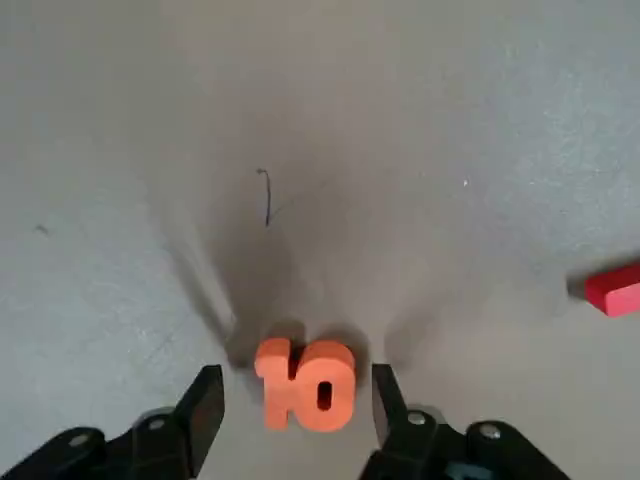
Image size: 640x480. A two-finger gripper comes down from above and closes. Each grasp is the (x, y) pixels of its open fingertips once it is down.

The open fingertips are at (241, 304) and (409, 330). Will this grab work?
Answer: No

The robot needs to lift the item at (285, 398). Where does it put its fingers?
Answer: [[234, 378], [380, 377]]

